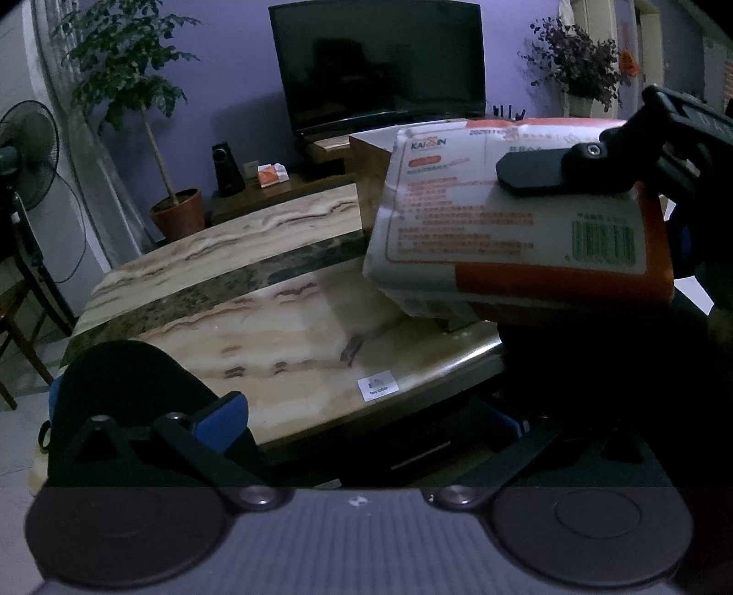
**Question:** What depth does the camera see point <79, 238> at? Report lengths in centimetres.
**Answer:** 109.7

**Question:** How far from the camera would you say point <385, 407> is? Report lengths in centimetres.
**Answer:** 41.5

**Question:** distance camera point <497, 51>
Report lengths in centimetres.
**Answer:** 158.4

